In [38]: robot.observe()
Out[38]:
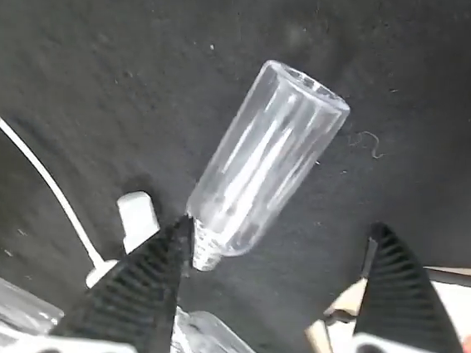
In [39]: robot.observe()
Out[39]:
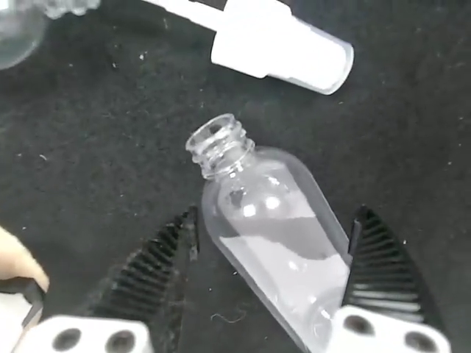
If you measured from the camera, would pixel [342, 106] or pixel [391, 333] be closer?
pixel [391, 333]
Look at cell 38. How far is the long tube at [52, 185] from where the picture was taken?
208 millimetres
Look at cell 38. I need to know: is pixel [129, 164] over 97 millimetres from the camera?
yes
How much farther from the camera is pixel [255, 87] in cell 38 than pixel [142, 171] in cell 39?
47 millimetres
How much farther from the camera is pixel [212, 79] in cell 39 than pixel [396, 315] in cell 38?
34 millimetres
